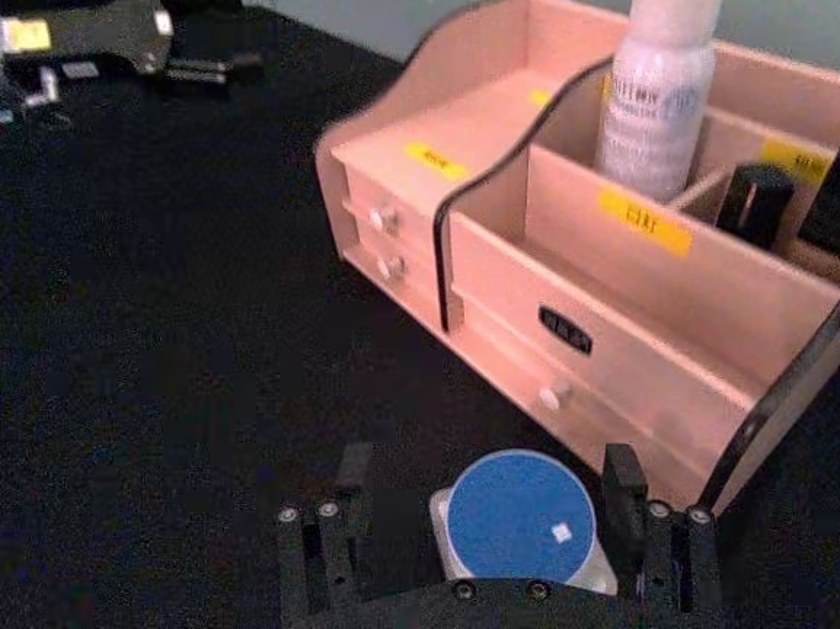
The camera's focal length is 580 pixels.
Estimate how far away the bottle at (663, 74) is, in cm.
25.4
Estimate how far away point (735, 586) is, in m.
0.235
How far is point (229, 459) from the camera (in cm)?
28.9
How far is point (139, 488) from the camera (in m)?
0.279
